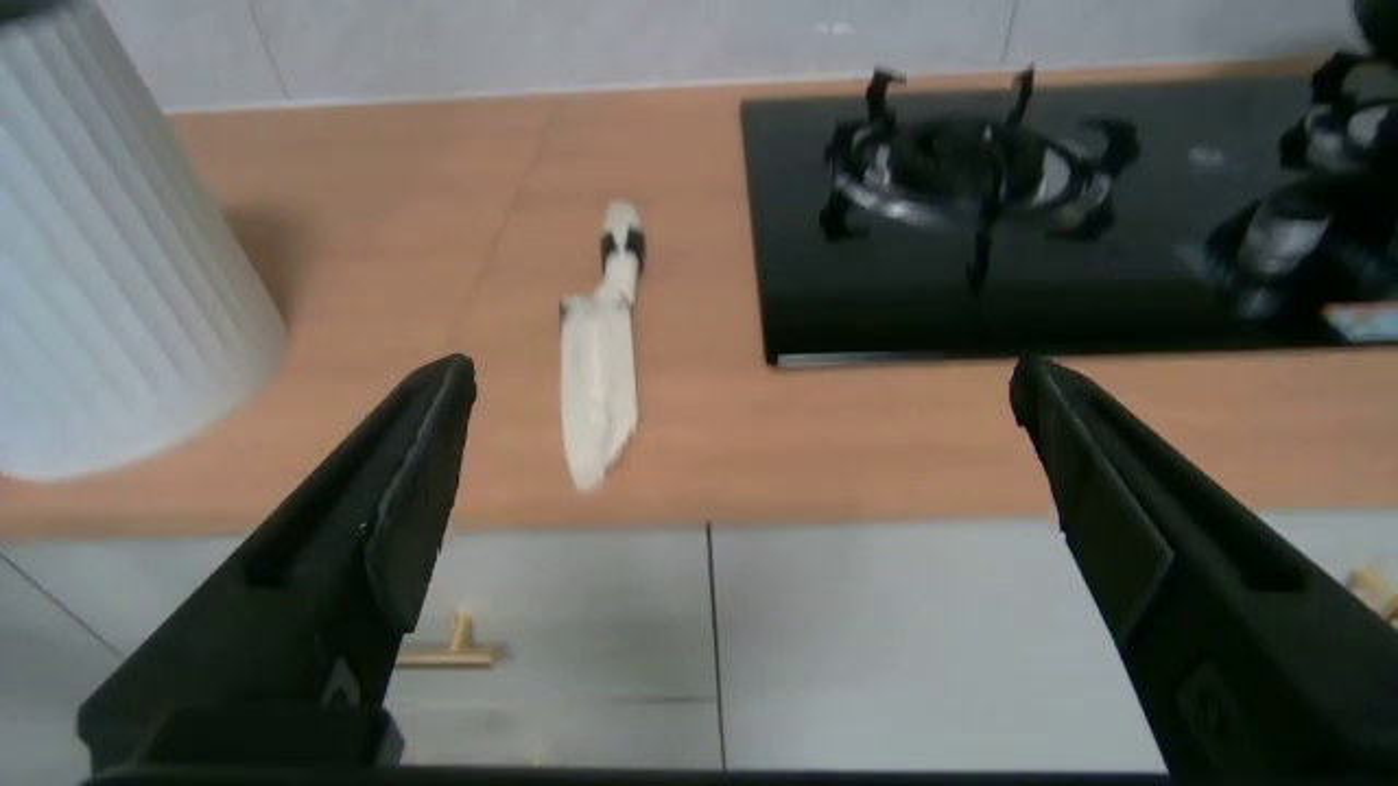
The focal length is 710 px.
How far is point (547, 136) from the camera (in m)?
0.632
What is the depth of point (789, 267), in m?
0.459
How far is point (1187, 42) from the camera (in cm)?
76.3
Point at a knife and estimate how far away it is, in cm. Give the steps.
Position in the image: (599, 350)
Edges: (563, 344), (632, 347)
Size in pixels = √((632 − 563)² + (347 − 344)²) = 69 px
True size ≈ 4.0 cm
Depth = focal length × true size / size in pixels = 710 × 4.0 / 69 = 41.2 cm
